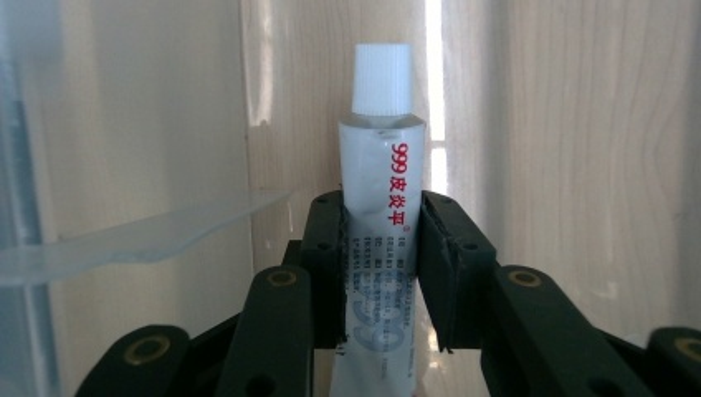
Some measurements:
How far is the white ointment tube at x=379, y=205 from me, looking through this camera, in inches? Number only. 3.5
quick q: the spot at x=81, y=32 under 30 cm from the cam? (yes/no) yes
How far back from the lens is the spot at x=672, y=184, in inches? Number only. 5.3
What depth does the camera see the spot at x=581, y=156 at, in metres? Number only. 0.132
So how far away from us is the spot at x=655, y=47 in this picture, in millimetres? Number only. 128
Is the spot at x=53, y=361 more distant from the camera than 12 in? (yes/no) no
